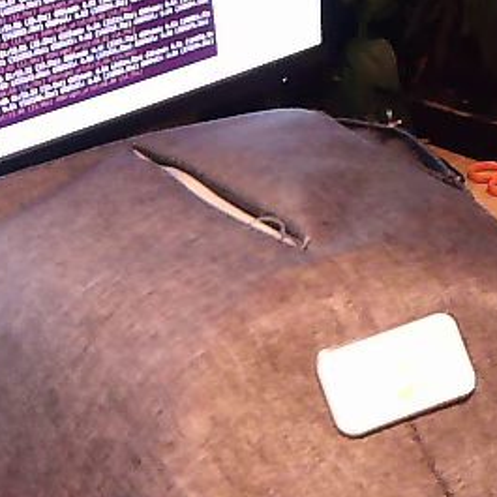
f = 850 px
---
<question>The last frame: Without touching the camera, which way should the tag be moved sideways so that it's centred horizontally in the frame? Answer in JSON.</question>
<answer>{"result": "left"}</answer>
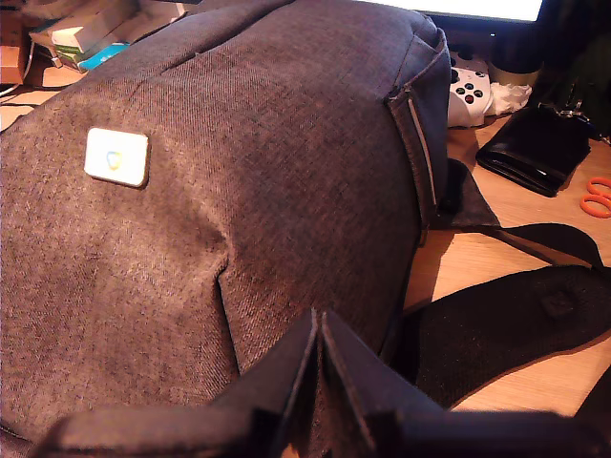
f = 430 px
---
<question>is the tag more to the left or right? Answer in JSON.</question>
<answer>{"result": "left"}</answer>
